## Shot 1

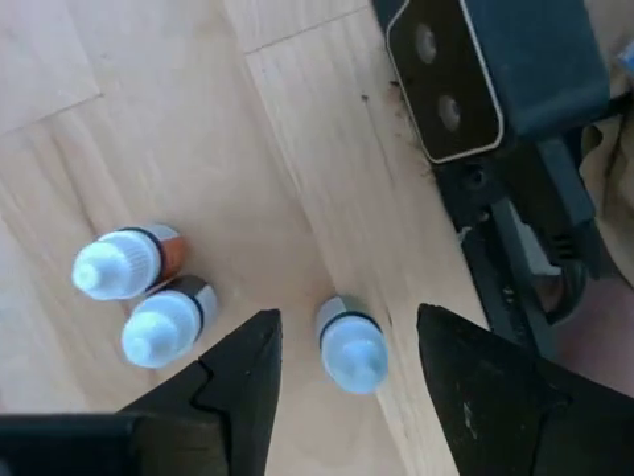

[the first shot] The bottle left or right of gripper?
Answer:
left
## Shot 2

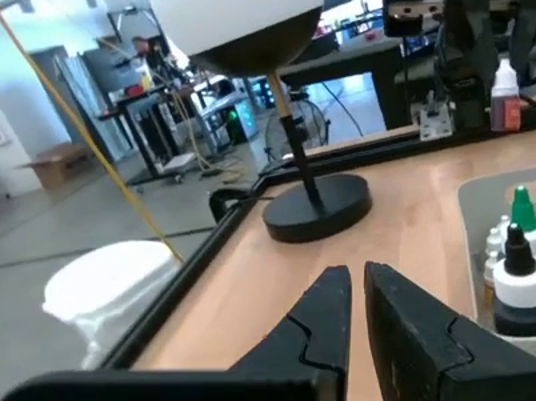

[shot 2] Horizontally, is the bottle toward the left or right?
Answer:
right
